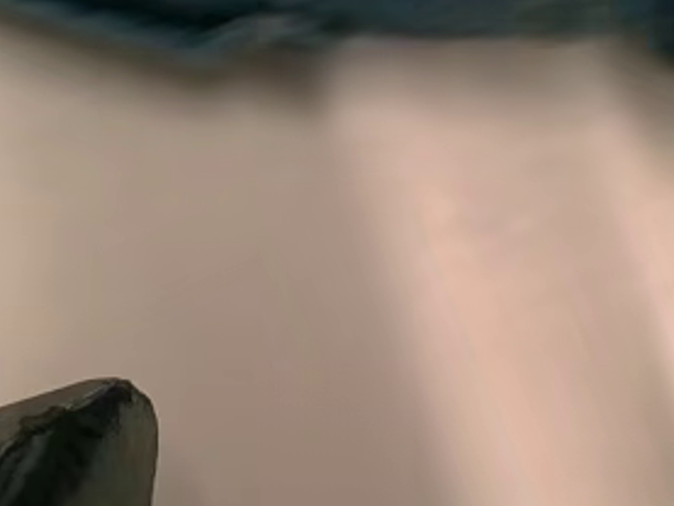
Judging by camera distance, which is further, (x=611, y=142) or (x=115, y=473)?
(x=611, y=142)

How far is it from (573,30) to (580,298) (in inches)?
1.51

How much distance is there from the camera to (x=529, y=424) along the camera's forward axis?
0.132 meters

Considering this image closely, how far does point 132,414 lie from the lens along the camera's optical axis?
0.315 ft

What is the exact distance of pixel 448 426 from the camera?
13.3cm

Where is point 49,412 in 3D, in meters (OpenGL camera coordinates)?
(-0.024, -0.014, -0.082)

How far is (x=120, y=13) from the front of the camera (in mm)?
143

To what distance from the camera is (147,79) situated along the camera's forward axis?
0.142m

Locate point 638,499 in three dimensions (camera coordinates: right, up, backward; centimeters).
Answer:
(4.1, -3.4, -12.7)

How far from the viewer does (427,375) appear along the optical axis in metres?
0.135

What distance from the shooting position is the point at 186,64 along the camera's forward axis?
142 millimetres

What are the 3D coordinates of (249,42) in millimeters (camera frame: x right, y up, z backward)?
(-13, 30, -142)

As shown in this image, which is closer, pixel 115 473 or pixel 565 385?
pixel 115 473

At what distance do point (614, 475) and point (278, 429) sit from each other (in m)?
0.047

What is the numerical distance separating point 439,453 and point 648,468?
29 millimetres

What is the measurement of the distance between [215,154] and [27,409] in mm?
62

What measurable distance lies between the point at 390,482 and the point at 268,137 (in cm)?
5.2

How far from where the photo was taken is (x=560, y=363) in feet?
0.439

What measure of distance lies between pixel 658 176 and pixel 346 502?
63mm

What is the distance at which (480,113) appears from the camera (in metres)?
0.139

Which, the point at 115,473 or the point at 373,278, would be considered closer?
the point at 115,473
